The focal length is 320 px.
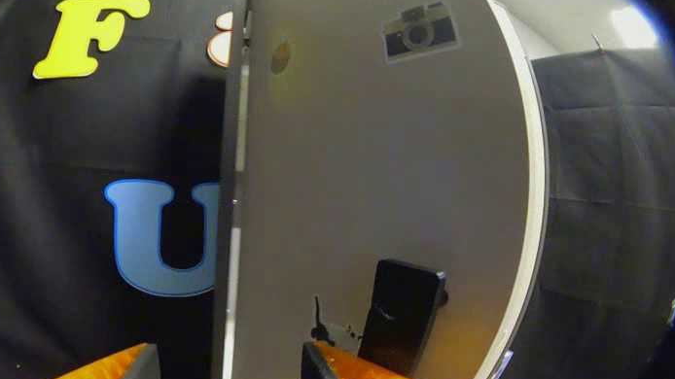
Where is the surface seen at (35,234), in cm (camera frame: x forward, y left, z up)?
(43.3, 64.5, -11.3)

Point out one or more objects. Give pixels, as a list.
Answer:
- black handle (405, 314)

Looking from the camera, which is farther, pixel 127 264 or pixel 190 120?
pixel 190 120

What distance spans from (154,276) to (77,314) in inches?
9.14

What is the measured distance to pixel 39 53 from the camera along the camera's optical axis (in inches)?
16.96

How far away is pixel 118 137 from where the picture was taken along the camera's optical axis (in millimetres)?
549

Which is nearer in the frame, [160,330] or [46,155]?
[46,155]

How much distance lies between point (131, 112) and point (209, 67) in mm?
235

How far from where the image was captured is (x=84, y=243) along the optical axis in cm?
49.7

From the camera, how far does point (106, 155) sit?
1.753 ft

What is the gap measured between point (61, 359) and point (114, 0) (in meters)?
1.127

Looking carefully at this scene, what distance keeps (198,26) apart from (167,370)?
1.044 metres

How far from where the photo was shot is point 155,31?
0.599 metres

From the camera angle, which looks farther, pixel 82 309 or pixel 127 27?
pixel 127 27

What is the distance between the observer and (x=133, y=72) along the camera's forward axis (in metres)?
0.570

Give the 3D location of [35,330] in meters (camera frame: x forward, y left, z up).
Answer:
(0.403, 0.687, -0.406)

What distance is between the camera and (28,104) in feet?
1.397

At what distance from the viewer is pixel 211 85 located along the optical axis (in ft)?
2.212
